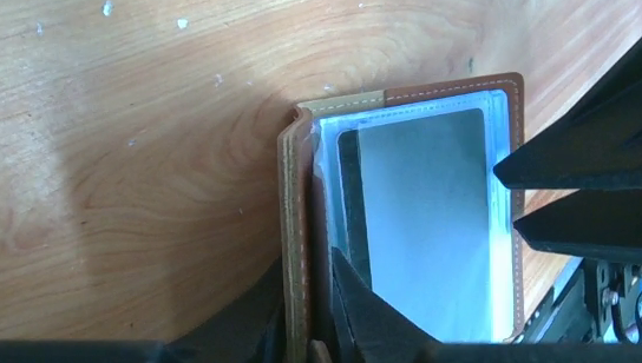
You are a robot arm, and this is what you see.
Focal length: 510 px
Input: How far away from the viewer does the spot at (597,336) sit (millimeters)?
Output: 370 mm
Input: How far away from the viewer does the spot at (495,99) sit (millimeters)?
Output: 186 mm
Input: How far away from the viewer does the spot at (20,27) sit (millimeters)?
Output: 96 mm
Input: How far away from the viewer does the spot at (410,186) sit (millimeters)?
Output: 165 mm
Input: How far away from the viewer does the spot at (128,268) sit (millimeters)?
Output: 116 mm
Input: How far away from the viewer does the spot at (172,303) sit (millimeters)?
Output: 125 mm
